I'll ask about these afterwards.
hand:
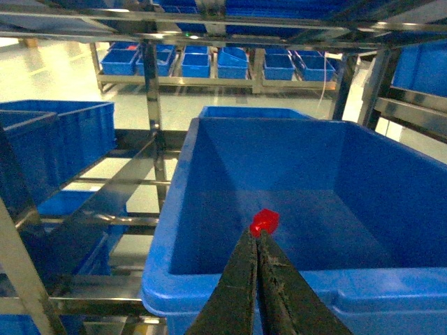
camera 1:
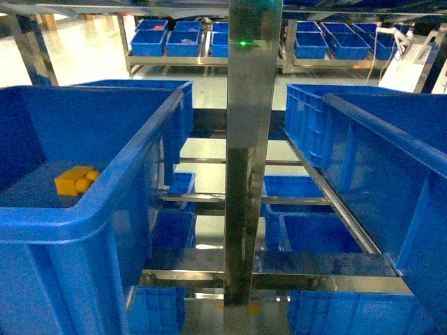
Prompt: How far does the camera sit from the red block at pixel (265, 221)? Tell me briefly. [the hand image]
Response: 19.8 inches or so.

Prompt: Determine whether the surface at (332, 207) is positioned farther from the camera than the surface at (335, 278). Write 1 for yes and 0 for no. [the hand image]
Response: 1

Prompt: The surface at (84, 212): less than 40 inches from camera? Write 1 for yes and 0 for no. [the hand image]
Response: 1

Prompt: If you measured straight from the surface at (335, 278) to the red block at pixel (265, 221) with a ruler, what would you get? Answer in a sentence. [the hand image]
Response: It's about 12.9 inches.

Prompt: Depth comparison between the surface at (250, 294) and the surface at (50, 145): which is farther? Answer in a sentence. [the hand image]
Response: The surface at (50, 145) is more distant.

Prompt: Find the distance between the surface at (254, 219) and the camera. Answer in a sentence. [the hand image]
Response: It's 20.1 inches away.

